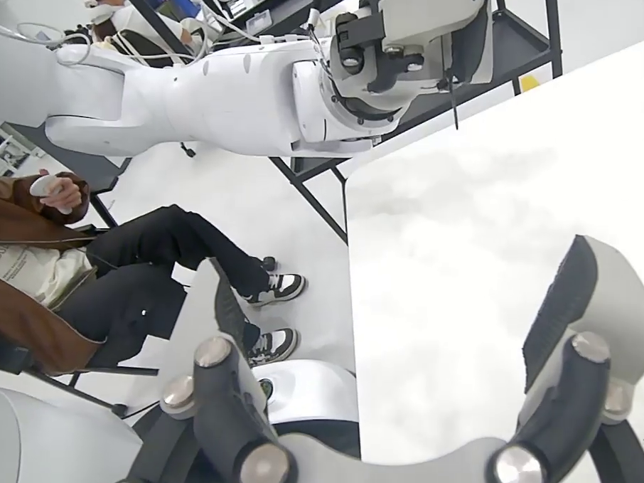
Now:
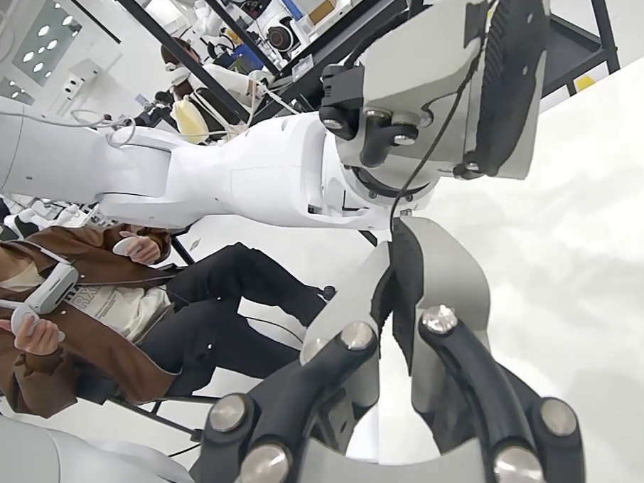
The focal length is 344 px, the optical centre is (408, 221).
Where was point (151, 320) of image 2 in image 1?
[69, 285]
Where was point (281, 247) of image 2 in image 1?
[210, 214]
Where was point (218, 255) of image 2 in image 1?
[150, 217]
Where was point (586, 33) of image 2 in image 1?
[536, 33]
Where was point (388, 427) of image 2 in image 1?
[366, 368]
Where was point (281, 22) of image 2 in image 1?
out of view
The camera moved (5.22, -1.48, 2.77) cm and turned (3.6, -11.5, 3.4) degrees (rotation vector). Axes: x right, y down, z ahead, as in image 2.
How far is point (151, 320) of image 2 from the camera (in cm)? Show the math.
Match in image 1: (69, 285)
Lens distortion: too large to triangulate
Estimated depth ≈ 94.8 cm
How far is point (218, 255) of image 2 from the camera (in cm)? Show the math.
Match in image 1: (150, 217)
Lens distortion: too large to triangulate
Estimated depth ≈ 102.9 cm
